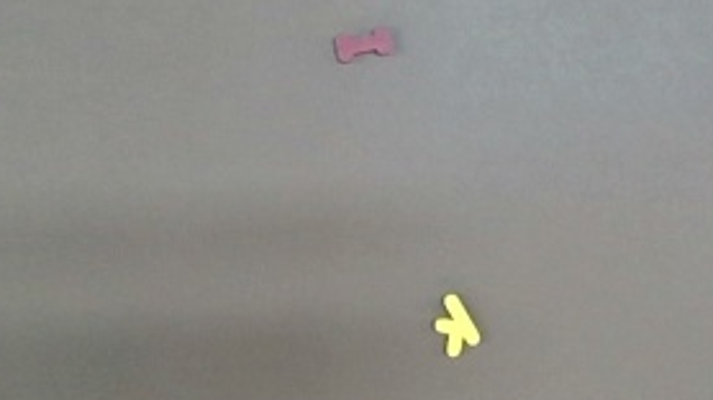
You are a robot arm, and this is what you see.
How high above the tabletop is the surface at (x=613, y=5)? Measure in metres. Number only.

0.000

